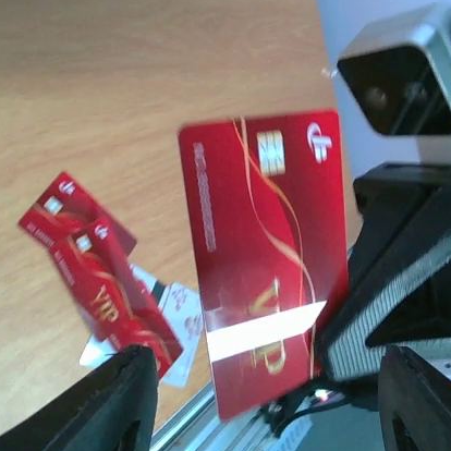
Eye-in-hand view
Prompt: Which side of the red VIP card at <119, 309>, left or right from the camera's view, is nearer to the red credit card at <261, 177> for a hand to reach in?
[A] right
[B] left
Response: A

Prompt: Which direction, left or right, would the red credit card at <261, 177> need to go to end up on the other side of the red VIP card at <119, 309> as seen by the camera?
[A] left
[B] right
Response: A

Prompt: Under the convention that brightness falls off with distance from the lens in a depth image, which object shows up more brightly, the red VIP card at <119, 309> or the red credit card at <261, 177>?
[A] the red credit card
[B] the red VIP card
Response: A

